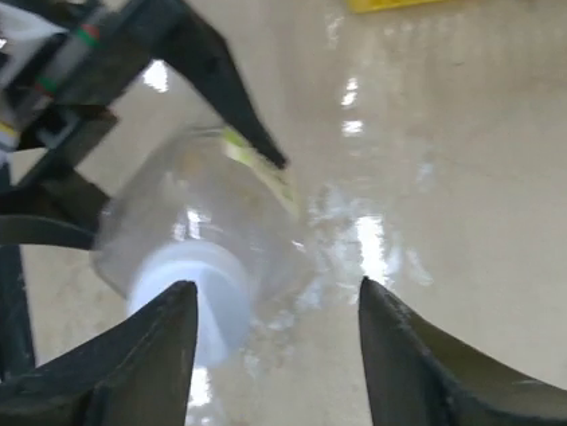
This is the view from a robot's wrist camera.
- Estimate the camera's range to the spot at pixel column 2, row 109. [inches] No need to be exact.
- ~6in
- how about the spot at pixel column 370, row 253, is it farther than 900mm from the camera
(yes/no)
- no
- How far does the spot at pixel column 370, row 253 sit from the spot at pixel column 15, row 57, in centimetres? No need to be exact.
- ~31cm
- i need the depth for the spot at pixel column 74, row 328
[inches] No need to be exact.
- ~17in
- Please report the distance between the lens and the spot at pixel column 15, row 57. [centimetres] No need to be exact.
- ~18cm
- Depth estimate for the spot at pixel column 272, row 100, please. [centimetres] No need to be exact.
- ~44cm
